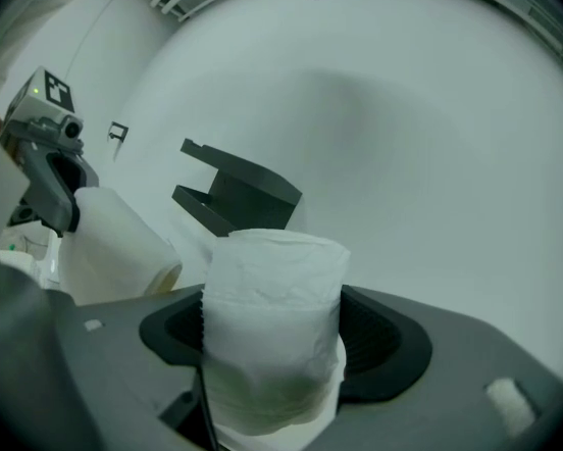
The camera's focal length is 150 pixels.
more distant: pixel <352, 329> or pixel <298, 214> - Pixel <298, 214>
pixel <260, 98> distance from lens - 9.3 inches
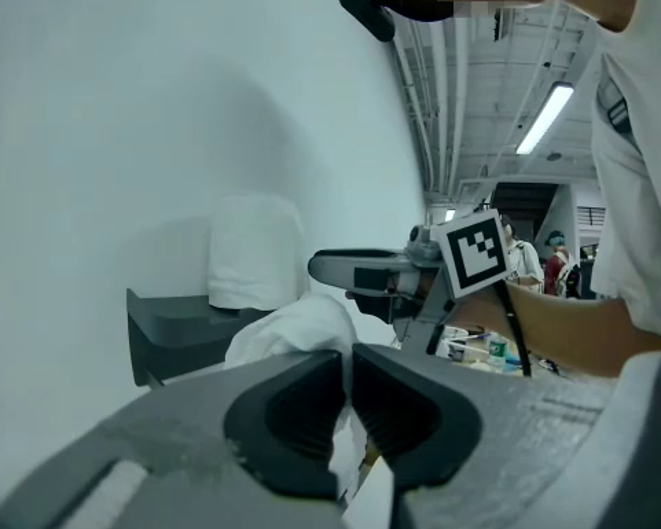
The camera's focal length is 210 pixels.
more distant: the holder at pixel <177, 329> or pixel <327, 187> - Pixel <327, 187>
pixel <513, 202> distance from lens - 107.7 inches
